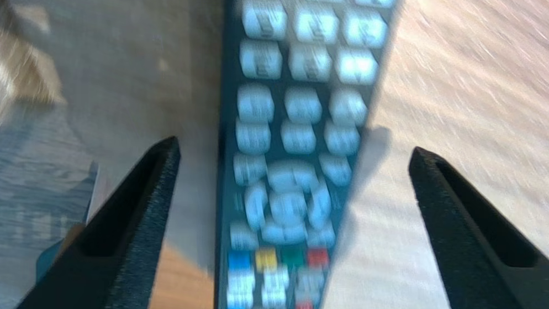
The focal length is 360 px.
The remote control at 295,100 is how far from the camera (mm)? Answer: 107 mm
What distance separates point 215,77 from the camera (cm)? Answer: 11.9 cm
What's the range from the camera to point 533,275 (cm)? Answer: 7.5 cm
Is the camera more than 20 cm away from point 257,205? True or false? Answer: False
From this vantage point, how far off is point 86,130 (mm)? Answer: 121 mm
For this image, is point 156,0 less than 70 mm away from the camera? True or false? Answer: False
